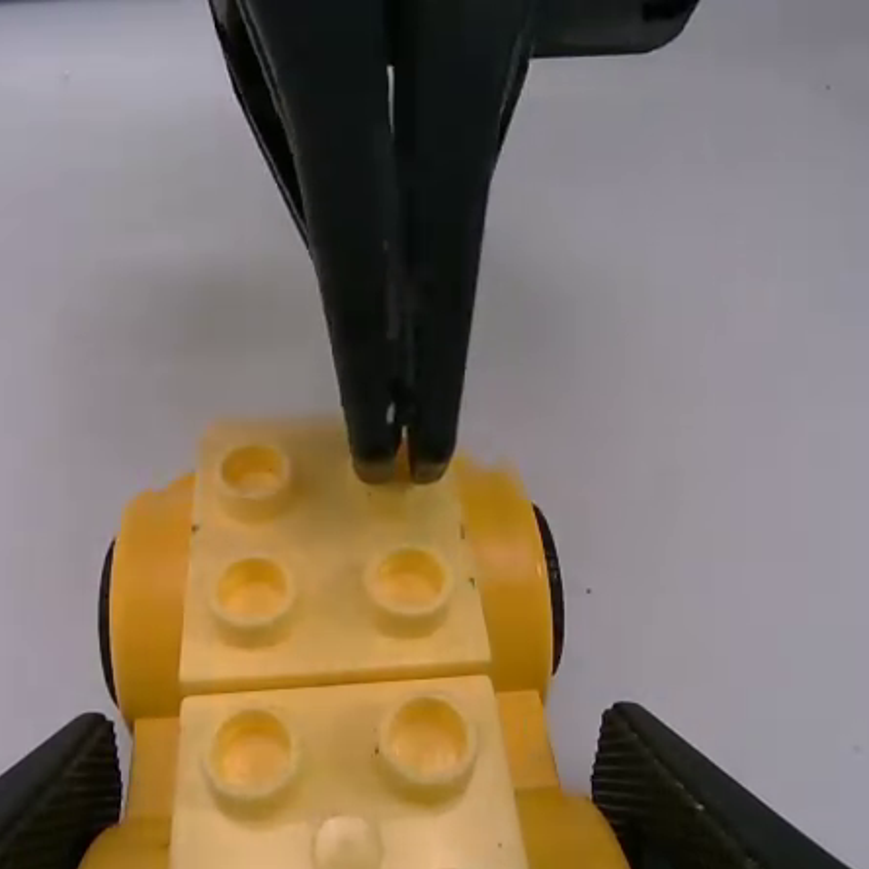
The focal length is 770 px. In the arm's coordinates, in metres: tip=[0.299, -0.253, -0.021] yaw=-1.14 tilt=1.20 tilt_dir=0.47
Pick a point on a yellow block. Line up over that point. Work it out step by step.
Yellow block: at (329, 577)
Where the gripper would land: (360, 752)
Offset right in the picture ≈ -0.002 m
Offset up in the picture ≈ 0.011 m
Picture right, in the arm's axes = (cos(yaw), sin(yaw)) = (cos(-1.14), sin(-1.14)) = (0.418, -0.909)
Picture up, in the arm's axes = (-sin(yaw), cos(yaw)) = (0.909, 0.418)
Move = offset right × picture right + offset up × picture up = -0.002 × (0.418, -0.909) + 0.011 × (0.909, 0.418) = (0.009, 0.006) m
Goal = tip + move = (0.299, -0.253) + (0.009, 0.006) = (0.308, -0.247) m
Distance to move = √(0.009² + 0.006²) = 0.011 m
Lined up already (within 0.02 m)? 0.011 < 0.02, so yes
